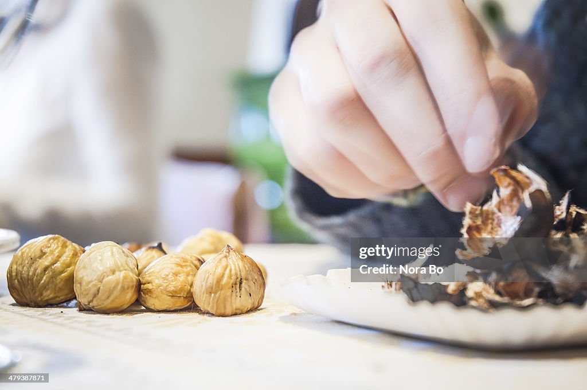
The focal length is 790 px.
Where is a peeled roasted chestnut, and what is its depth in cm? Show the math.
Position in the image: (43, 271)
Endpoints: (15, 300), (71, 242)
Apparent size = sqrt((71 - 15)^2 + (300 - 242)^2) = 81 px
Actual size: about 3.0 cm
Distance = focal length * actual size / apparent size = 790 * 3.0 / 81 = 29.3 cm
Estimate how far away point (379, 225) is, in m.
0.413
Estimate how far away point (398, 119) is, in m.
0.326
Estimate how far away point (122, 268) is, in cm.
28.5
